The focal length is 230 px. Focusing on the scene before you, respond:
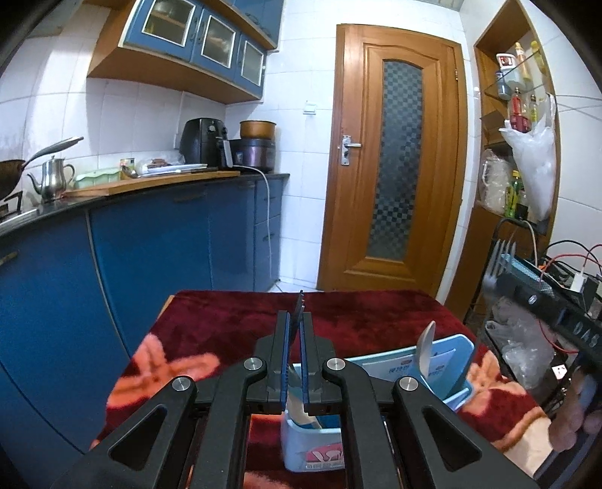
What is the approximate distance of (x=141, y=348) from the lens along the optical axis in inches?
10.16

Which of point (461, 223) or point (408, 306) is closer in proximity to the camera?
point (408, 306)

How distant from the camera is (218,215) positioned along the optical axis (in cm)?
88.0

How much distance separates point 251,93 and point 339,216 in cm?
97.0

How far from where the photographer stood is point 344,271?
1474mm

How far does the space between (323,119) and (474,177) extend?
1.002m

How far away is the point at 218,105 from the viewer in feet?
4.298

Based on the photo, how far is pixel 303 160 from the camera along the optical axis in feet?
4.569

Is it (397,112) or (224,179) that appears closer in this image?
(224,179)

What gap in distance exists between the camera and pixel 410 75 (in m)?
0.949

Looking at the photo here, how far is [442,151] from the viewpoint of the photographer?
1.077 metres

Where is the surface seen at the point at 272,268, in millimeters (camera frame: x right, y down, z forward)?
(-162, 74, 1566)

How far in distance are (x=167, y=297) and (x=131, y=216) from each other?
0.307 metres

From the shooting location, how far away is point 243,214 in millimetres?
1072

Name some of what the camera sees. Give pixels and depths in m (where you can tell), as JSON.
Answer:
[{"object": "fork", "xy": [300, 301]}, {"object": "blue box", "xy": [312, 444], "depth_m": 0.117}, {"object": "red cloth", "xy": [226, 324], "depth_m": 0.346}]

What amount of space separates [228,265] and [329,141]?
0.949m

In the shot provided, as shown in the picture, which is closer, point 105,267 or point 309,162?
point 105,267

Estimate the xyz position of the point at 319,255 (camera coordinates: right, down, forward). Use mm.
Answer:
(158, -15, 1585)
